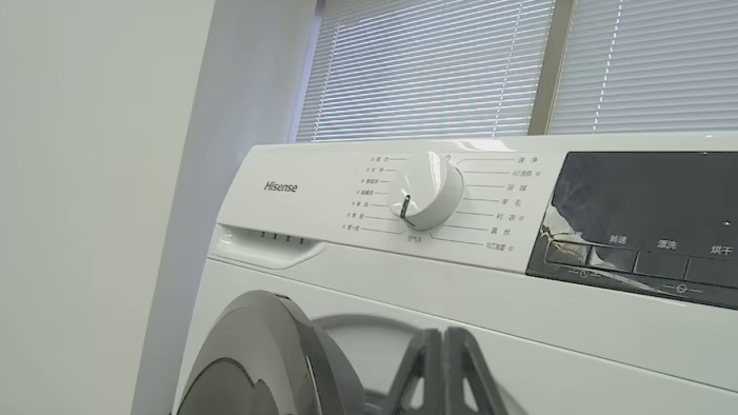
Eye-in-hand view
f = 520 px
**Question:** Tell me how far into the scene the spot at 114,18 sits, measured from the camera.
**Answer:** Around 1.39 m.

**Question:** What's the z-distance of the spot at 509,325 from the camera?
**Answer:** Around 0.27 m.

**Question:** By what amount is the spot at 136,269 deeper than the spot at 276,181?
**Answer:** Around 0.93 m.

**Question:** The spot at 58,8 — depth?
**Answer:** Around 1.37 m.

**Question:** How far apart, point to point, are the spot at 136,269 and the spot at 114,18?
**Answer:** Around 0.63 m.

